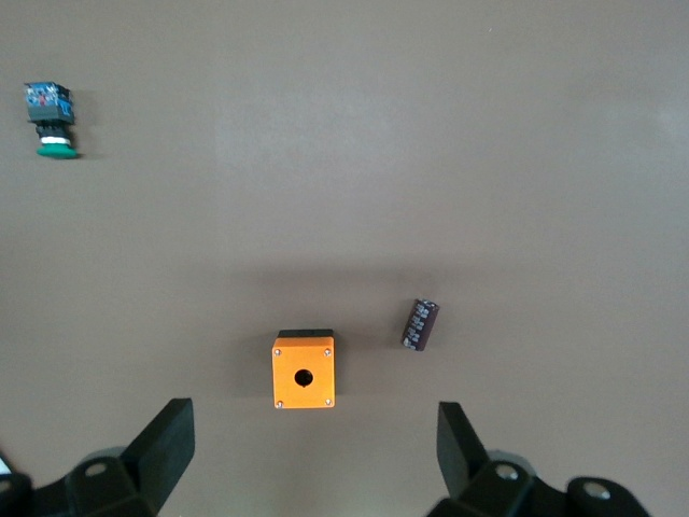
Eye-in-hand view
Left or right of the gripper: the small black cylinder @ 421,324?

Right

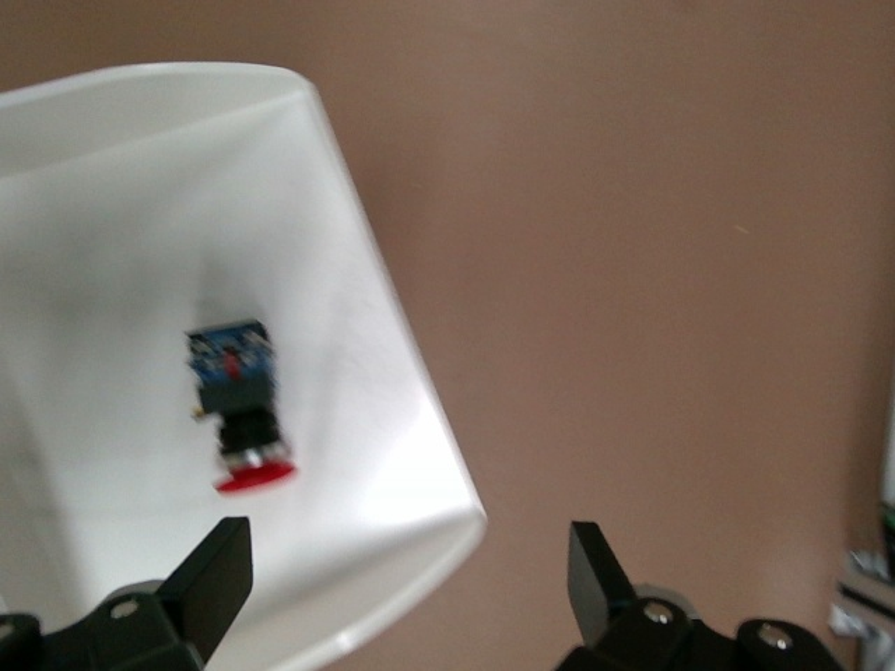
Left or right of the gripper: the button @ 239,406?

Left

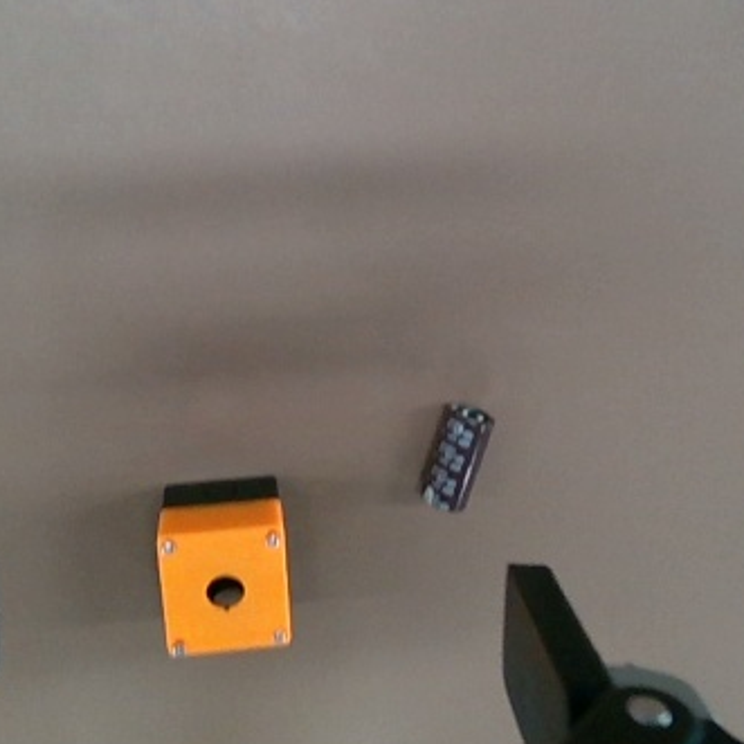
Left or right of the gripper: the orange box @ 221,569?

Left

